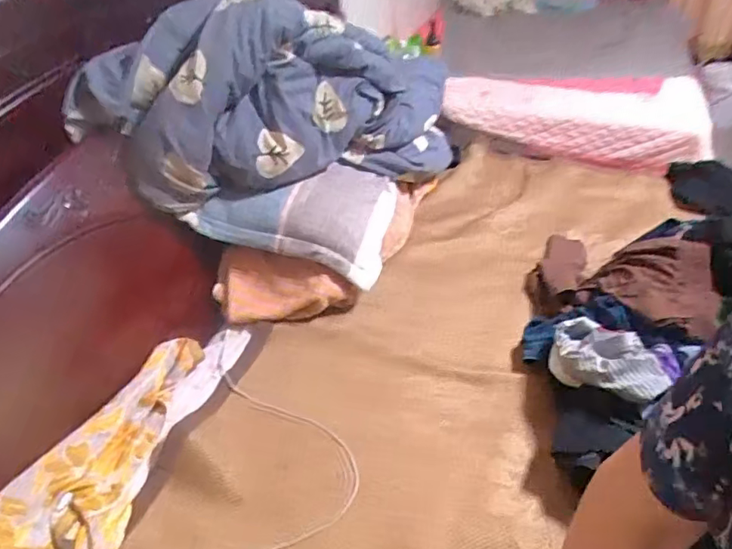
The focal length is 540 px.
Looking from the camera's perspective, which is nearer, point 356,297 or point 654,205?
point 356,297

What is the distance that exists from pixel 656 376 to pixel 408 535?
0.49 meters

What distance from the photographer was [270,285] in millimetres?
1269

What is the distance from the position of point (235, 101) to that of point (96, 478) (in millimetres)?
795

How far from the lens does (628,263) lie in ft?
3.60

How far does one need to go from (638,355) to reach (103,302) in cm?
101.2

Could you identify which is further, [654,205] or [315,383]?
[654,205]

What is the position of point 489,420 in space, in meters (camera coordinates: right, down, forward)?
(0.237, 0.278, 1.016)

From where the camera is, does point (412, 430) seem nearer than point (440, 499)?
No

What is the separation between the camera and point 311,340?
1207 millimetres

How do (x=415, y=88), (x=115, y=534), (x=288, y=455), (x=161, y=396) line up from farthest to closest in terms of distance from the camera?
(x=415, y=88)
(x=161, y=396)
(x=288, y=455)
(x=115, y=534)

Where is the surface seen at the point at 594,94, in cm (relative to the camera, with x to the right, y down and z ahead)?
(97.7, -77.0, 225.4)

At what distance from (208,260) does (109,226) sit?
217 mm

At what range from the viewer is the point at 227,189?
122.2 cm

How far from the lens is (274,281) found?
4.161 ft

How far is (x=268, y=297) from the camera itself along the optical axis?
127.2cm

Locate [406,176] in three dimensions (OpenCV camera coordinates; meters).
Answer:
(0.116, -0.280, 1.537)

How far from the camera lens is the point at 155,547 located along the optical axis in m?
0.86

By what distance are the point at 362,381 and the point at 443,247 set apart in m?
0.49

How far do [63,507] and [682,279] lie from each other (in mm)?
1184

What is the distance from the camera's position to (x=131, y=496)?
0.95m

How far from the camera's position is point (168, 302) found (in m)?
1.18

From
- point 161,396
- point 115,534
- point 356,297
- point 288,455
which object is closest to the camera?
point 115,534
